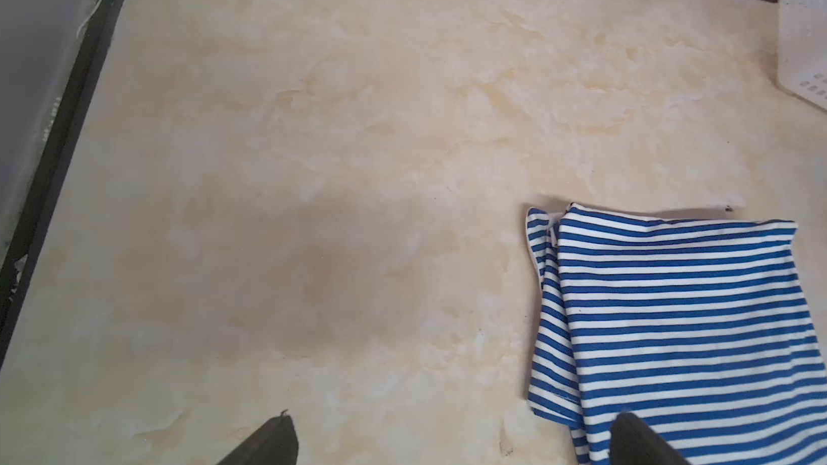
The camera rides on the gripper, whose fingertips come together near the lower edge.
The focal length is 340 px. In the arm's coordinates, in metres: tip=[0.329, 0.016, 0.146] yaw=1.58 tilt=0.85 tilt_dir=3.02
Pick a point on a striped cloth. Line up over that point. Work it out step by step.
Striped cloth: at (677, 336)
Spot straight below the gripper: (413, 411)
Gap right in the image ≈ 0.203 m
Gap up in the image ≈ 0.047 m
Image right, in the arm's axes = (cos(yaw), sin(yaw)) = (cos(1.58), sin(1.58)) = (-0.009, 1.000)
Image up, in the arm's axes = (-sin(yaw), cos(yaw)) = (-1.000, -0.009)
Move = gap right × image right + gap up × image up = 0.203 × (-0.009, 1.000) + 0.047 × (-1.000, -0.009) = (-0.049, 0.203) m
Goal = tip + move = (0.329, 0.016) + (-0.049, 0.203) = (0.280, 0.219) m
Distance to move = √((-0.049)² + 0.203²) = 0.209 m
Lined up before the move (within 0.02 m)? 0.209 ≥ 0.02, so no
